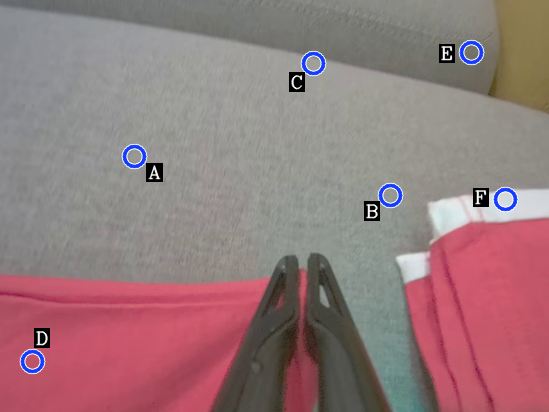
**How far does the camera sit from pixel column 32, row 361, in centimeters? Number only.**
9.9

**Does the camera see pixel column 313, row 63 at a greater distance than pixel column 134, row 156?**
Yep

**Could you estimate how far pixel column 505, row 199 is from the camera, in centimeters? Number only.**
12.3

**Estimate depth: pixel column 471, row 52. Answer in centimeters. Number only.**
33.3

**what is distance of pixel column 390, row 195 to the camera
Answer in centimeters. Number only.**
16.0

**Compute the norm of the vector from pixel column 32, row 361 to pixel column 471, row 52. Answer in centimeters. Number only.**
41.0

